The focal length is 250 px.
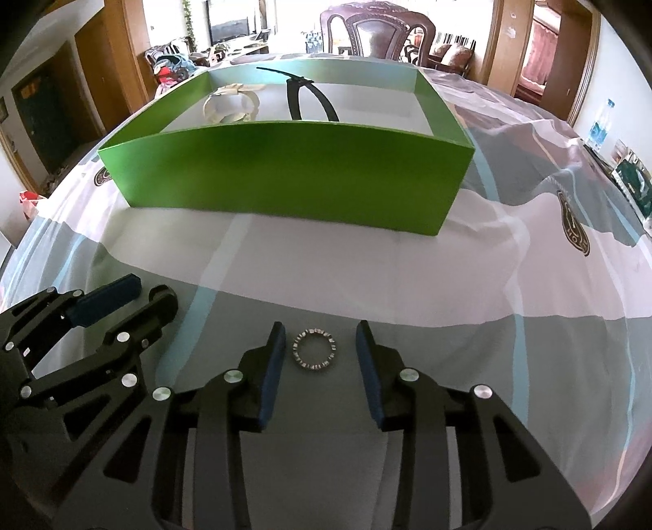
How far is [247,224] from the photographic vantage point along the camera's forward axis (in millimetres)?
173

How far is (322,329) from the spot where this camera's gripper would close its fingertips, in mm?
3

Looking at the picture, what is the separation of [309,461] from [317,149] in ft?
0.519

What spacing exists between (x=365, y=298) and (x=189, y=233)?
13.5 cm

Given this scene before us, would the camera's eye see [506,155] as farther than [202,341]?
Yes

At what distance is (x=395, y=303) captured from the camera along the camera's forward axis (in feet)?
0.455

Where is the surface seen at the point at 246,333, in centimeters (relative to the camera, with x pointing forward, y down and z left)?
(13.1, 3.8, 4.2)

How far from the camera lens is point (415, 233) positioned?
16.5 centimetres

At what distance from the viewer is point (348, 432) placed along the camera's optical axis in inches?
3.98

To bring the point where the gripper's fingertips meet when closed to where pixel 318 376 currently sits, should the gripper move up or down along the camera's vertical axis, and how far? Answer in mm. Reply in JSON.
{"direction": "down", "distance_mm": 19}

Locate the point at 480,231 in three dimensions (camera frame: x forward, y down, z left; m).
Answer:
(0.165, -0.025, -0.122)

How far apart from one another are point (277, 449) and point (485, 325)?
13.6 centimetres

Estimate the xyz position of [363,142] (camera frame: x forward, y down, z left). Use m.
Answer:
(0.115, -0.062, -0.021)

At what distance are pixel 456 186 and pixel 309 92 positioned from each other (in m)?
0.240

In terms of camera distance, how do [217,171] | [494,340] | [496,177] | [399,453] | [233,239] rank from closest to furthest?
[399,453]
[494,340]
[217,171]
[233,239]
[496,177]

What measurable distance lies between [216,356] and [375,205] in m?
0.129

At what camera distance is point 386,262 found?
6.05 inches

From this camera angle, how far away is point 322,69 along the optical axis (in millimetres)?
235

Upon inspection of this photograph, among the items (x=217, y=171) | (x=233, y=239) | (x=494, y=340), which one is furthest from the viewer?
(x=233, y=239)

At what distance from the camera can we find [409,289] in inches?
5.63

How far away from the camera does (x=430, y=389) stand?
69 mm

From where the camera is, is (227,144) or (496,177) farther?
(496,177)

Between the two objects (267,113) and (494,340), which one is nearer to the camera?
(494,340)

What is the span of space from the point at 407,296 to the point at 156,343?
0.155 m

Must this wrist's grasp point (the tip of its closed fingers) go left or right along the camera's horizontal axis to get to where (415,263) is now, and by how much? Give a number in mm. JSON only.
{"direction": "right", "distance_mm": 58}

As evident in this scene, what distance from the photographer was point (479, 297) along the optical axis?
0.450 ft

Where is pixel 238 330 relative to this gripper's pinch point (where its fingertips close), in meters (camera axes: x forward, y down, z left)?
(0.002, 0.000, 0.048)
